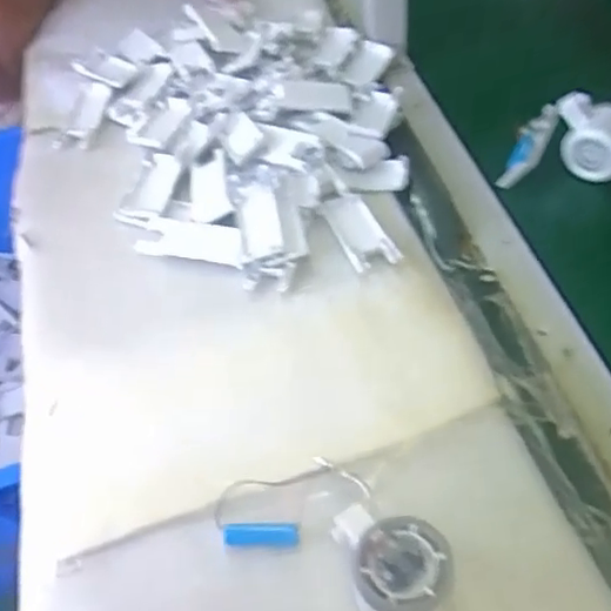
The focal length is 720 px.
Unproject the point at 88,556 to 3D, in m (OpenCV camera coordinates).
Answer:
(-0.144, 0.167, 0.481)

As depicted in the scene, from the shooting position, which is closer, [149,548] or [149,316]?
[149,548]

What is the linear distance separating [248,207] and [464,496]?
33.4 centimetres

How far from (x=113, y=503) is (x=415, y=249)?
0.334m

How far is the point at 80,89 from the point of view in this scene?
83.5cm

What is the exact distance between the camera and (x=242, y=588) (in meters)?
0.463

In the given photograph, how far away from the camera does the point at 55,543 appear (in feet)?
1.600

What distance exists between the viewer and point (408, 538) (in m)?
0.429

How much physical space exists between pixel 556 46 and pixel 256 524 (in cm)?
85.1

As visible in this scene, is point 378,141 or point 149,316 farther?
point 378,141

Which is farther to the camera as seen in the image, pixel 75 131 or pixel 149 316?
pixel 75 131

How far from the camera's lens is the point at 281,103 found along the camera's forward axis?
78.5 centimetres

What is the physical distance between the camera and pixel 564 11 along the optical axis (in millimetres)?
1006

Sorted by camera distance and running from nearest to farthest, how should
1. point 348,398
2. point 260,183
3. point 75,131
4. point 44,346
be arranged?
point 348,398, point 44,346, point 260,183, point 75,131

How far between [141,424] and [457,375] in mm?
246

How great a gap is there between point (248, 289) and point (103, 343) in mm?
130

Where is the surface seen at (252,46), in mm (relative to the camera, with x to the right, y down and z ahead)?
(-64, -313, 878)

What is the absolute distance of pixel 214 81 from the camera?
2.675ft

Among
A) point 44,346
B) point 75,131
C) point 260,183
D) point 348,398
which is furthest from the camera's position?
point 75,131

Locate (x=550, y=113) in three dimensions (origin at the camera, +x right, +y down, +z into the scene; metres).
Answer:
(0.252, -0.197, 0.738)

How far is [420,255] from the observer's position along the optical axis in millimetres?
648

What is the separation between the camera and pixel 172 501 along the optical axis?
503 mm

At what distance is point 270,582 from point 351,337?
8.01 inches
